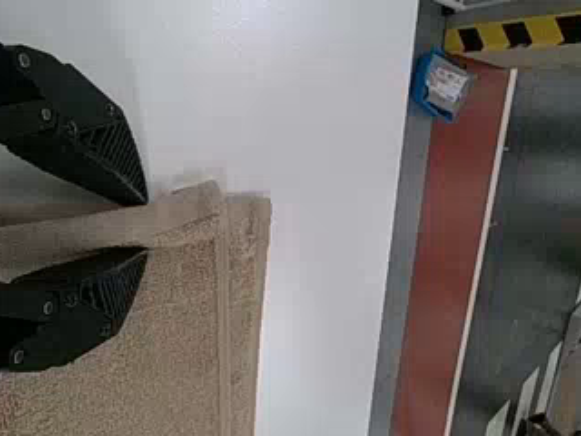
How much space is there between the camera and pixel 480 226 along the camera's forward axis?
8.637 feet

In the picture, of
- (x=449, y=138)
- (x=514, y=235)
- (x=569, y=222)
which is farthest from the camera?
(x=569, y=222)

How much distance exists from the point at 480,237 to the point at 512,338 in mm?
1766

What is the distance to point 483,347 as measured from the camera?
3.256 meters

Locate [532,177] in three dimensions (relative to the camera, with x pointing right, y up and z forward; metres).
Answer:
(1.914, 0.323, 3.149)

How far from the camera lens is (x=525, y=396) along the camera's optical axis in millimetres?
4750

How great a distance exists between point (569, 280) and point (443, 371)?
128.15 inches

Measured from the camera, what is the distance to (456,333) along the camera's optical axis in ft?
9.102

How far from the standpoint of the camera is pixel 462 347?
2909mm

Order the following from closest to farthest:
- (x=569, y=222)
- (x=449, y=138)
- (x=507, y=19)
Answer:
1. (x=507, y=19)
2. (x=449, y=138)
3. (x=569, y=222)

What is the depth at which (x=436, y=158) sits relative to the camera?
2.019m

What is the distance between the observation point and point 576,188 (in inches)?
164.19

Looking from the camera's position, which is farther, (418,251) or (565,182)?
(565,182)

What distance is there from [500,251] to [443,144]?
4.629 ft

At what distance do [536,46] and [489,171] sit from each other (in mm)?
1060

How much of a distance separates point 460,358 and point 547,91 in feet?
6.824

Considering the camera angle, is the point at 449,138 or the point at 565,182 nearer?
the point at 449,138

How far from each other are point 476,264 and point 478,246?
141mm

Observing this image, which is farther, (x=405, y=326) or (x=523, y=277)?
(x=523, y=277)

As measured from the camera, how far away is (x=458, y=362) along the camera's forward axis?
2.937 meters

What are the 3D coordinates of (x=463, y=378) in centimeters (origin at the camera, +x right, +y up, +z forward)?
(135.1, -125.6, 310.0)

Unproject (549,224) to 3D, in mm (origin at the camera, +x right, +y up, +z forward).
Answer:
(2446, -60, 3774)

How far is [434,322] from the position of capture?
8.119 feet
